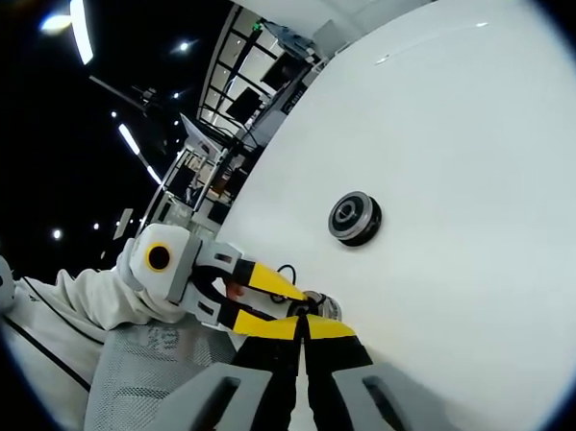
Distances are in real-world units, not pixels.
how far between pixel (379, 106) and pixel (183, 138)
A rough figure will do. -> approx 585 cm
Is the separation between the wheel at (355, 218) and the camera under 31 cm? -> Yes
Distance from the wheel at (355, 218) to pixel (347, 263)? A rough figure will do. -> Looks like 4 cm.
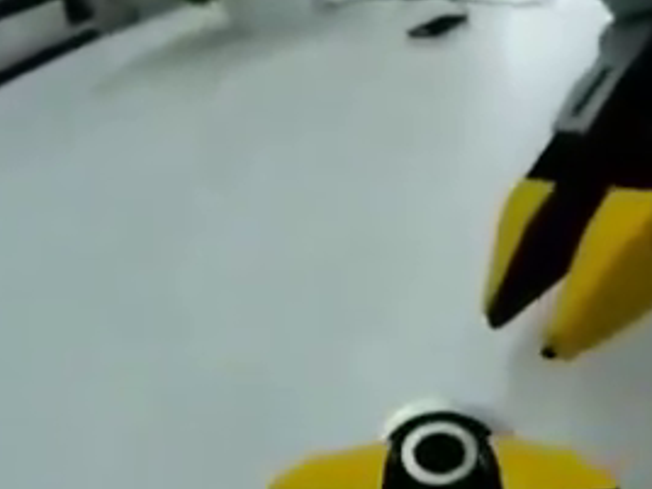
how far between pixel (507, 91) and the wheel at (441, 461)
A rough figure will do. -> approx 33 cm
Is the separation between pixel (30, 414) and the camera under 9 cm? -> No
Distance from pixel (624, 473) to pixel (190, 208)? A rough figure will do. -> Looks like 25 cm.
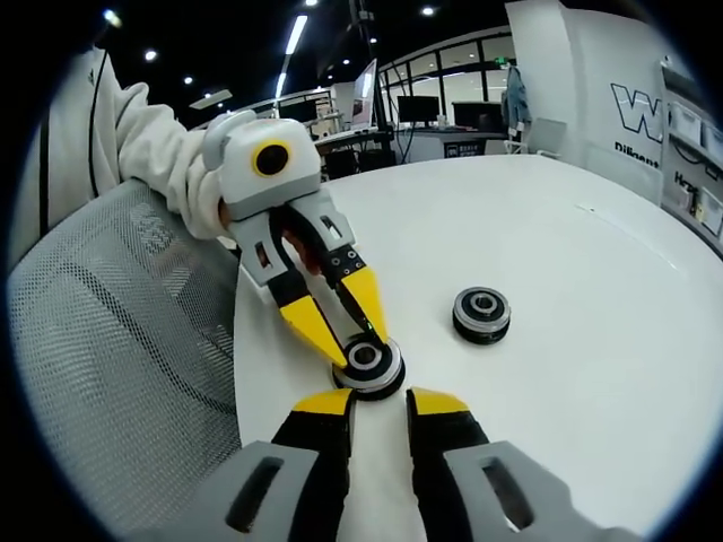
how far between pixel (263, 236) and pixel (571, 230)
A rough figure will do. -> approx 37 cm
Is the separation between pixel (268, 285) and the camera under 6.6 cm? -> No
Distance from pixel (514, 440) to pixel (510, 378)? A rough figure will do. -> Looks like 4 cm.
